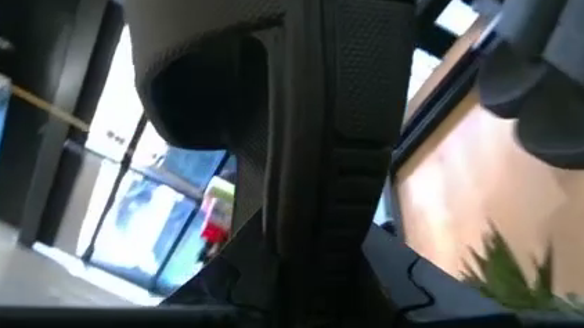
Q: Estimate depth: the spot at (368, 316).
A: 7.5 cm
Q: Work out which of the spot at (212, 100) and the spot at (44, 146) is closer to the camera.
A: The spot at (212, 100)
Q: Where along the depth axis is the spot at (403, 198), counting from the camera?
A: 79.4 cm
Q: Now determine: the spot at (241, 141) or the spot at (576, 301), which is farther from the camera?
A: The spot at (576, 301)
